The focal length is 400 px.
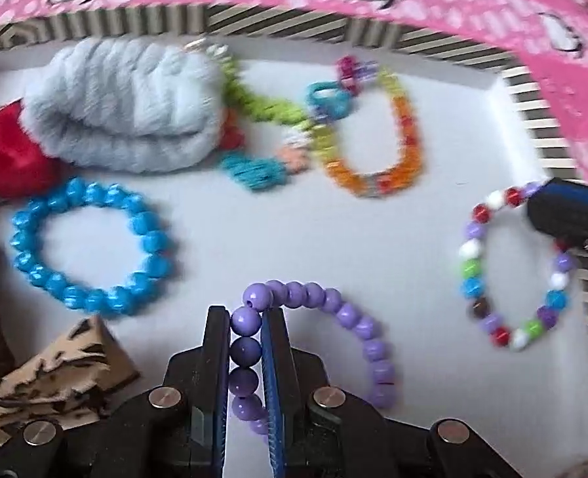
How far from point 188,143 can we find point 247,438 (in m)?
0.117

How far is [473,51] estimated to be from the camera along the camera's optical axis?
0.659 feet

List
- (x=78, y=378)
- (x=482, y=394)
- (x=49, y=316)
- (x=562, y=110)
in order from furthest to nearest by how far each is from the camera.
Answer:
1. (x=562, y=110)
2. (x=482, y=394)
3. (x=49, y=316)
4. (x=78, y=378)

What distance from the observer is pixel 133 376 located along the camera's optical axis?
0.116 m

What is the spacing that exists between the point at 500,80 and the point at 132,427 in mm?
257

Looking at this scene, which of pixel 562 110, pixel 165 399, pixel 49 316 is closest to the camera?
pixel 165 399

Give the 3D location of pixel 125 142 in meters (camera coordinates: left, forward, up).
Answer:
(0.067, 0.149, 0.039)

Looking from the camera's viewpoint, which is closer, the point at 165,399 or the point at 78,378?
the point at 165,399

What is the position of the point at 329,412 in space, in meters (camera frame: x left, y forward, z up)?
(-0.008, 0.078, -0.036)

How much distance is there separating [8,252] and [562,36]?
42.5 centimetres

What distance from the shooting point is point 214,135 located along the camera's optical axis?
0.155 m

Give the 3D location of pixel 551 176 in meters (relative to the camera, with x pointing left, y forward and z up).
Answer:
(-0.142, 0.187, 0.032)

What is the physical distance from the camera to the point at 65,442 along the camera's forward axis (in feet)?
0.211

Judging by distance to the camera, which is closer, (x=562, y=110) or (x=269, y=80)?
(x=269, y=80)

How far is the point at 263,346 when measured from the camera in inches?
4.30

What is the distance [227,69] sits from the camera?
0.190 metres

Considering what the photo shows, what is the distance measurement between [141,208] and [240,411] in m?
0.086

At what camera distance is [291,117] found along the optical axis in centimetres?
18.3

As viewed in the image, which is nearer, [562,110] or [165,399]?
[165,399]

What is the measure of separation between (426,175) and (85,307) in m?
0.164

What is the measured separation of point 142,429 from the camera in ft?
0.224

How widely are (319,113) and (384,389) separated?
0.128 meters

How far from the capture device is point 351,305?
15.6cm
